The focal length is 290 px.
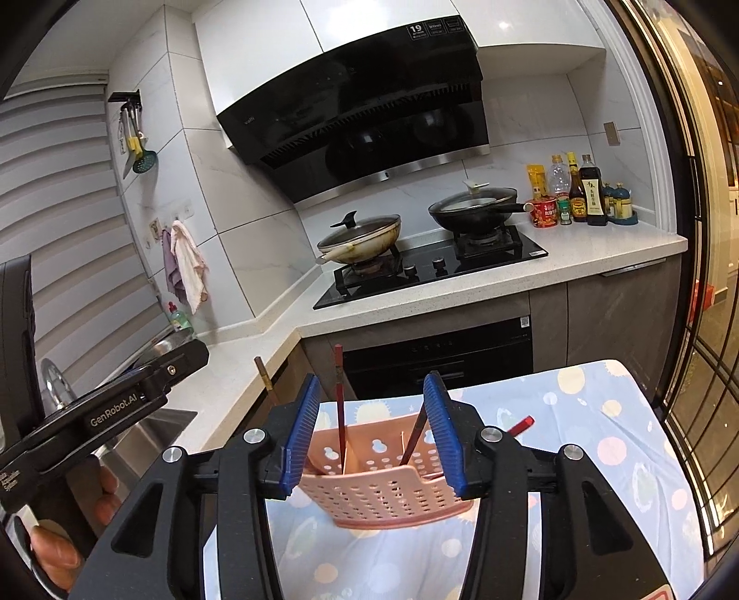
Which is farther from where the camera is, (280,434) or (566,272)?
(566,272)

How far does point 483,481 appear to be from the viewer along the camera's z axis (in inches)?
2.45

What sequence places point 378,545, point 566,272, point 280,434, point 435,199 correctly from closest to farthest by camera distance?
1. point 280,434
2. point 378,545
3. point 566,272
4. point 435,199

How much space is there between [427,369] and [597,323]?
1.814 feet

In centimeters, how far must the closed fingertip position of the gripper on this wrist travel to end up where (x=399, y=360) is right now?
73.0

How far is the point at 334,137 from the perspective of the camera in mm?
935

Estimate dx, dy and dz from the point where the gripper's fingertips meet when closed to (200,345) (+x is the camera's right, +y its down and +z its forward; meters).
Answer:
(-0.111, -0.014, 0.031)

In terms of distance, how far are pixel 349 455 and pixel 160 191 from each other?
3.354ft

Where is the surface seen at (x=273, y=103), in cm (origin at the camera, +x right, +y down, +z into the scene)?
(-32.7, -69.1, 72.9)

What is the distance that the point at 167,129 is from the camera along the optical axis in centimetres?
63.1

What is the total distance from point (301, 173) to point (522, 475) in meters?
1.226

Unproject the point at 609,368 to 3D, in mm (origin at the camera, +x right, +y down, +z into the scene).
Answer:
(404, 98, 354)

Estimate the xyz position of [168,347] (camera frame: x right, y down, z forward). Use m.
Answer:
(-0.716, 0.130, 0.823)

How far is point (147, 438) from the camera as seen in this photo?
2.029ft

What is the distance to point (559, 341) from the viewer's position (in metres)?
0.711

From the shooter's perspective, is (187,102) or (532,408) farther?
(187,102)

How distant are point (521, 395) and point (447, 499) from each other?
221 mm

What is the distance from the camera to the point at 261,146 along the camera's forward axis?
856 mm

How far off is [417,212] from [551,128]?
762mm

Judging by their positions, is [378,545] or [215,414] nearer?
[378,545]

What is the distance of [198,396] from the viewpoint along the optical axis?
24.83 inches

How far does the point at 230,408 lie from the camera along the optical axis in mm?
542

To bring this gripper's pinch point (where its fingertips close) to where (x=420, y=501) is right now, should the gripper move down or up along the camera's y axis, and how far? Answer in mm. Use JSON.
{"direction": "down", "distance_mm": 170}

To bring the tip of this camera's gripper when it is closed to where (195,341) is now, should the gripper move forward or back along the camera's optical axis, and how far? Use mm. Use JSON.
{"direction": "forward", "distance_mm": 29}

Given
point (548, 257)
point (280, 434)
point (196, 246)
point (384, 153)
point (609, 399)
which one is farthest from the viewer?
point (384, 153)

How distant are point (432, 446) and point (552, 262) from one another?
62.2 cm

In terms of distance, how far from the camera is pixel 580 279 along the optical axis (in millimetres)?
617
